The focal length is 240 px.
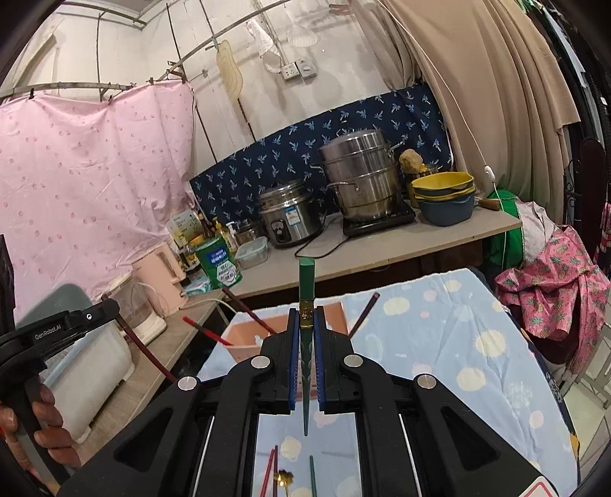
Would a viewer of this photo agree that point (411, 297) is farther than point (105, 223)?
No

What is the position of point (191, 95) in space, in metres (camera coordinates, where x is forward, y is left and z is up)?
(1.092, 0.722, 1.008)

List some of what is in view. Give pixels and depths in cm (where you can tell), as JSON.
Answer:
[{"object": "pink box", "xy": [244, 337], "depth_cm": 37.9}, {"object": "gold utensil", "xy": [285, 478]}, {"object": "green chopstick", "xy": [306, 283]}]

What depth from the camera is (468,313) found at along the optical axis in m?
0.386

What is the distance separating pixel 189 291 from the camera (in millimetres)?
896

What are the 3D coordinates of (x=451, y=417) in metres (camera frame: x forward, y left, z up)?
(0.049, -0.044, -0.048)

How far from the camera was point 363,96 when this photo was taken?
1039 millimetres

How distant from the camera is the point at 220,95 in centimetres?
112.0

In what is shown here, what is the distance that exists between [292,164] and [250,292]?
70.8 cm

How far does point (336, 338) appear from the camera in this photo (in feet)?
0.313

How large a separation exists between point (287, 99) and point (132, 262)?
3.645 feet

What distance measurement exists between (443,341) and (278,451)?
336 mm

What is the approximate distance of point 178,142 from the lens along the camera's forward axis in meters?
1.111

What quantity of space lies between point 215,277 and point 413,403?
871mm

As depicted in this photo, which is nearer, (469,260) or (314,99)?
(469,260)

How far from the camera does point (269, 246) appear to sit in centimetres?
116.3

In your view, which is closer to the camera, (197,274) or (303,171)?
(197,274)

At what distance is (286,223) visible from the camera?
0.983 m
